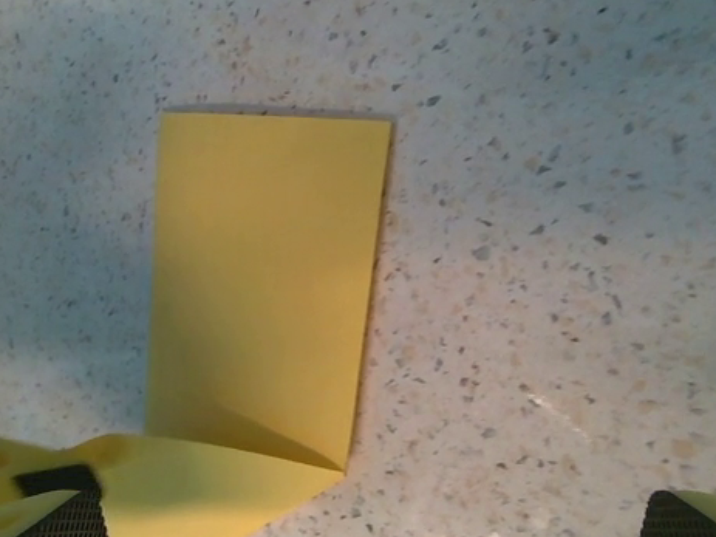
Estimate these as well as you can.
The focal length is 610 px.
Operator: Align with the thin orange-yellow paper sheet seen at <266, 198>: left or right?
Robot: left
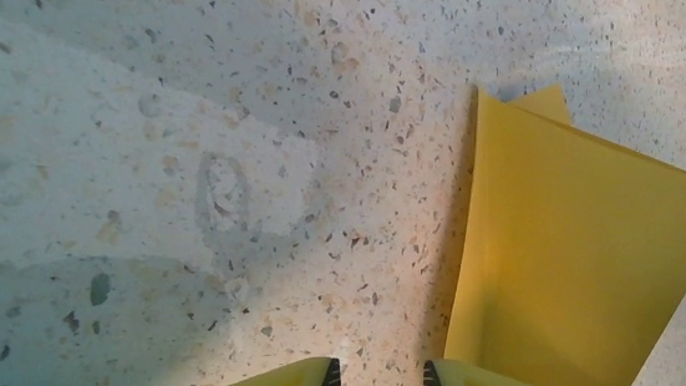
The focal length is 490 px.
Operator: Align with the thin orange-yellow paper sheet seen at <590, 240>: left or right?
Robot: right
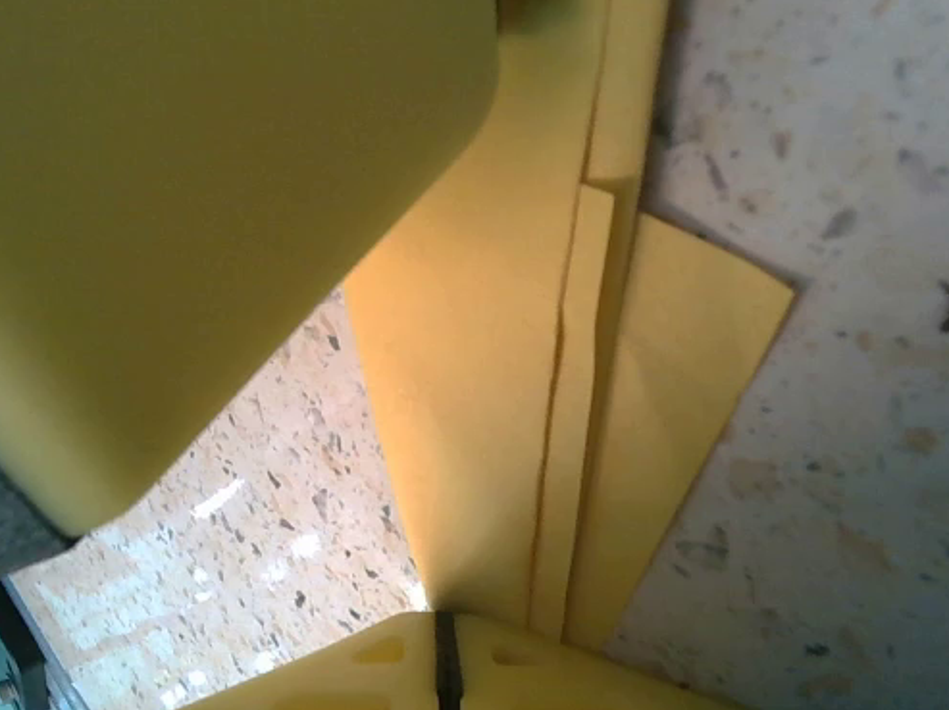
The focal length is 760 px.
Operator: Align with the yellow paper seen at <699, 312>: left or right?
Robot: right
